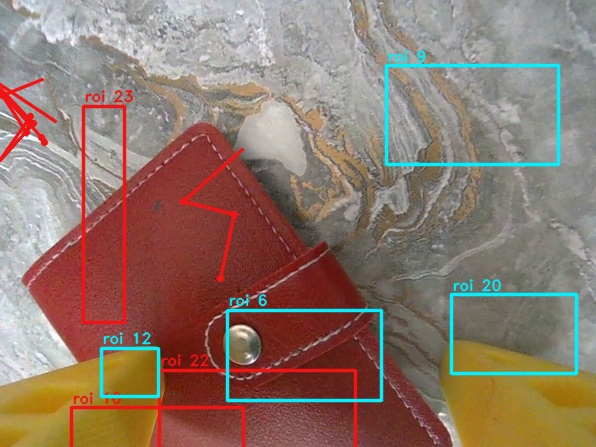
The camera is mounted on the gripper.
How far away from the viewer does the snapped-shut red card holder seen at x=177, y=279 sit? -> 95 millimetres
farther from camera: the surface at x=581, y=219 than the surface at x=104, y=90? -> No
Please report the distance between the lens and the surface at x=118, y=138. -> 111 millimetres
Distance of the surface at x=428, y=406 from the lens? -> 96 millimetres
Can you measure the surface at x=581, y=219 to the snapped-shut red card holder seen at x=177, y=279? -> 98 millimetres
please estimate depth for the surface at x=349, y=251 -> 97 millimetres
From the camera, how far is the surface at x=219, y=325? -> 91 millimetres
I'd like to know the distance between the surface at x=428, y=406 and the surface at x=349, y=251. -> 46 millimetres
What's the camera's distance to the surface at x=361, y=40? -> 89 millimetres
